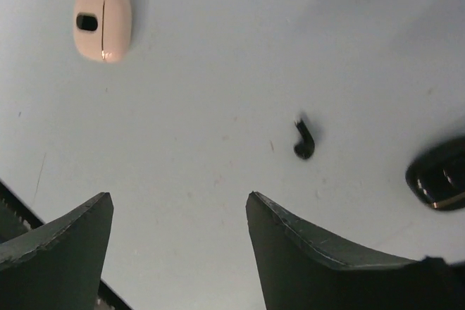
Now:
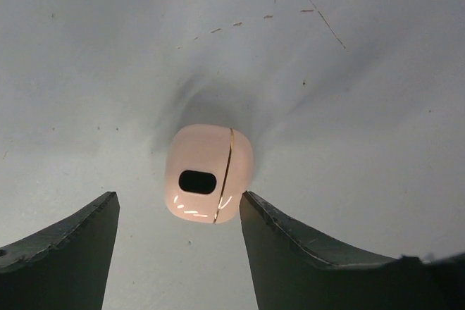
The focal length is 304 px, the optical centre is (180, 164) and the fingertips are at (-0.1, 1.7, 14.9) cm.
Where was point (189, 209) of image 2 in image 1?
[85, 47]
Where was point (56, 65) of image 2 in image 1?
out of view
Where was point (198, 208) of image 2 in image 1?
[90, 46]
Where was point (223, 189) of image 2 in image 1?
[103, 28]
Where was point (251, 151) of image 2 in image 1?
[128, 0]
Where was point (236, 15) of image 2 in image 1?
out of view
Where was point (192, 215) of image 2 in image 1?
[88, 52]
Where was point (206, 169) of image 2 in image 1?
[90, 11]
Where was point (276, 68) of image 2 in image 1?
out of view
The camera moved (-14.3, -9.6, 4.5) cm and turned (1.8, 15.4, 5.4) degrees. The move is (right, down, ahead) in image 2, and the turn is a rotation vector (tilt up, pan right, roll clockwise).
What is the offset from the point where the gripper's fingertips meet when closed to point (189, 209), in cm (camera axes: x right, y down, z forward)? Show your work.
Match in image 1: (85, 47)
Lens distortion: small
With the camera's turn undone = (85, 47) rotated by (-1.8, -15.4, -5.4) degrees = (-26, 57)
Parallax in x = -26 − 189 = -215 px
Pixels from centre = -26 − 180 = -206 px
Depth = (focal length × move right − pixels from centre × move ahead) ÷ parallax = (304 × (-14.3) − (-206) × 4.5) ÷ (-215) = (-4347.2 − (-927)) ÷ (-215) = -3420.2 ÷ (-215) = 15.9 cm
Right of the camera = (x − centre x) × depth ÷ focal length = (189 − 180) × 15.9 ÷ 304 = 0.5 cm
Down from the camera = (y − centre y) × depth ÷ focal length = (209 − 164) × 15.9 ÷ 304 = 2.4 cm
From the fingertips = (right, down, depth) − fingertips = (0.5, 2.4, 15.9) − (-0.1, 1.7, 14.9) = (0.6, 0.7, 1.0) cm
Is that point where the fingertips would close? maybe
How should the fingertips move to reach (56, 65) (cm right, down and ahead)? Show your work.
Match in image 1: out of view, so can't triangulate
Depth ≈ 15.4 cm
Right of the camera = (x − centre x) × depth ÷ focal length = (56 − 180) × 15.4 ÷ 304 = -6.3 cm
Down from the camera = (y − centre y) × depth ÷ focal length = (65 − 164) × 15.4 ÷ 304 = -5.0 cm
From the fingertips = (right, down, depth) − fingertips = (-6.3, -5.0, 15.4) − (-0.1, 1.7, 14.9) = (-6.2, -6.7, 0.5) cm
Is that point where the fingertips would close? no
